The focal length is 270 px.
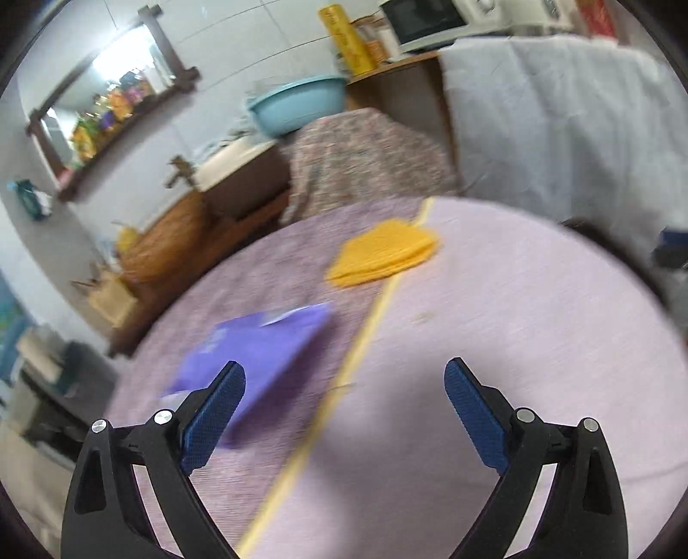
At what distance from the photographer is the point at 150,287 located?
694mm

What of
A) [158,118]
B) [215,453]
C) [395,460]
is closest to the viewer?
[395,460]

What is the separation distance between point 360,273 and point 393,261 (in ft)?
0.11

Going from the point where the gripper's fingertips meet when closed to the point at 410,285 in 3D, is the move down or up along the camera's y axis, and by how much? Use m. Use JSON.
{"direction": "up", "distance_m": 0.037}

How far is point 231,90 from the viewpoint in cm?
76.5

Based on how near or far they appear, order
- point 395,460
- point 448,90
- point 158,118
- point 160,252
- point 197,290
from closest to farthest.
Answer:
point 395,460 → point 197,290 → point 448,90 → point 160,252 → point 158,118

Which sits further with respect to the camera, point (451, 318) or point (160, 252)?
point (160, 252)

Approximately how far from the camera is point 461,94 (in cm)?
48.1

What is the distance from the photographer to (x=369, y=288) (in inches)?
9.99

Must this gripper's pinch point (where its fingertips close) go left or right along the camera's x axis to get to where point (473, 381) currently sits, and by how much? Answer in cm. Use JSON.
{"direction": "right", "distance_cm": 4.8}

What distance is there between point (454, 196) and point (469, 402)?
3.062 feet

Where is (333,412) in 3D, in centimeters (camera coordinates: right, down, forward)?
(-0.9, 9.1, 17.9)

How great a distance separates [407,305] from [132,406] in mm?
432

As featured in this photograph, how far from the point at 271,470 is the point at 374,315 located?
156mm

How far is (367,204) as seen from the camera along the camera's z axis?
1.231 ft

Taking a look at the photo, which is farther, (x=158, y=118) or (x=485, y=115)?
(x=158, y=118)

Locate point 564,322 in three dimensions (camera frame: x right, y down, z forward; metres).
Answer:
(0.160, 0.025, 0.142)

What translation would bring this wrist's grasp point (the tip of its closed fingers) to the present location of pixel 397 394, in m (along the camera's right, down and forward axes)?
(0.036, 0.039, 0.038)

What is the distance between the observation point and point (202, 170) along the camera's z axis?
535mm

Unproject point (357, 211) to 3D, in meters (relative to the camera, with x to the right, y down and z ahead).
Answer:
(0.017, -0.112, 0.373)

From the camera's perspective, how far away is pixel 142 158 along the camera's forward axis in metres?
0.72

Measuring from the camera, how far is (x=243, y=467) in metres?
0.17

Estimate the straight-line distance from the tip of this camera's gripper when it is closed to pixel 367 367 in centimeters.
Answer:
7.2

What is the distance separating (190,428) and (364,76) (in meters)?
1.09

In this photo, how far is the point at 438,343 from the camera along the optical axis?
0.18m

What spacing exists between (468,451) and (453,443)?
1.2cm
